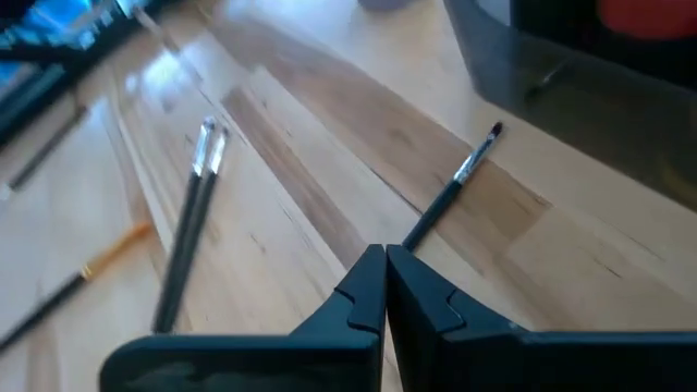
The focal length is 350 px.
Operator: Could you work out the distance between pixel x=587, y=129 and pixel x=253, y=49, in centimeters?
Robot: Roughly 25.3 centimeters.
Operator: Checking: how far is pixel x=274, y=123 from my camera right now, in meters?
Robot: 0.242 meters from the camera.
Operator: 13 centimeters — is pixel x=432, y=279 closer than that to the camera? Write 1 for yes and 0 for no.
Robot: 1
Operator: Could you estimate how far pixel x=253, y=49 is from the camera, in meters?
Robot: Estimated at 0.293 meters.
